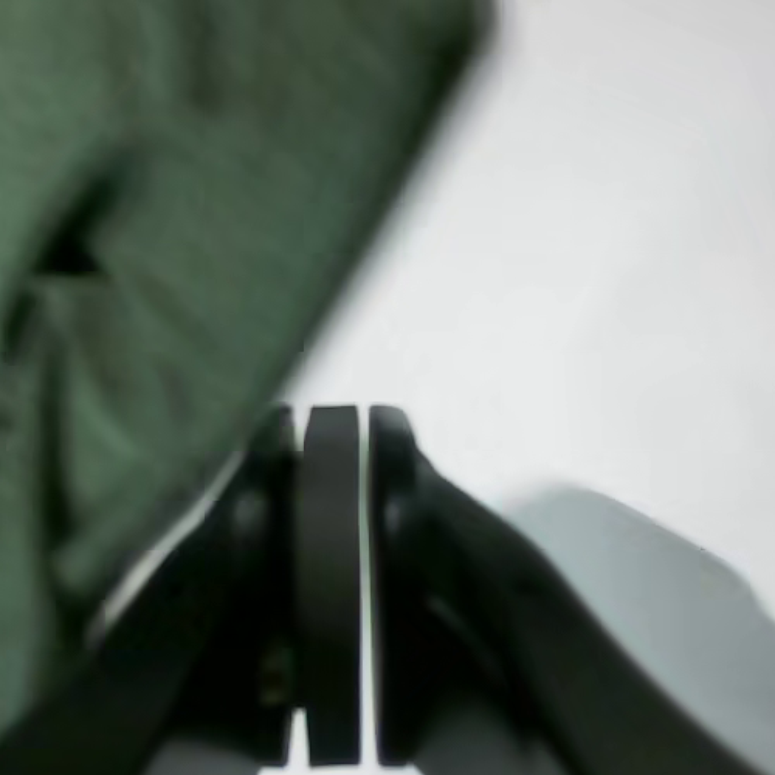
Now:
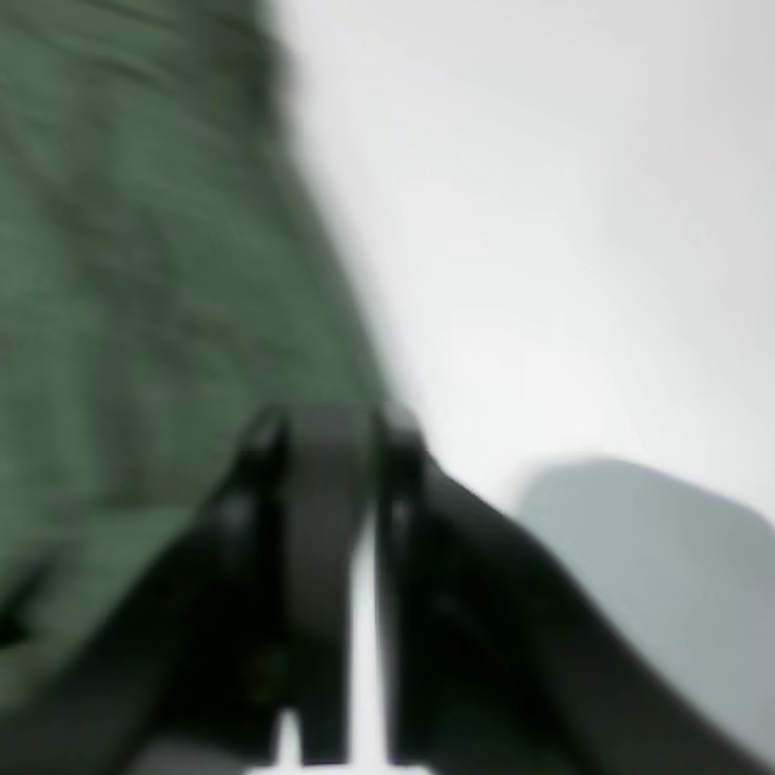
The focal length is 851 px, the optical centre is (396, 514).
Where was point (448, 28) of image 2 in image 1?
out of view
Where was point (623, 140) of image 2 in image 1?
out of view
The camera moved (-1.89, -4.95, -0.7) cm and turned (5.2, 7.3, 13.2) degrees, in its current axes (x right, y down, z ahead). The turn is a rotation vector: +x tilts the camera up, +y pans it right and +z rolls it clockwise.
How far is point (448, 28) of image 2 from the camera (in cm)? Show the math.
Same point in image 1: out of view, so can't triangulate
Estimated depth ~ 16.1 cm
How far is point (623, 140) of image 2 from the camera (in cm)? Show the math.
Same point in image 1: out of view, so can't triangulate
Estimated depth ~ 14.3 cm
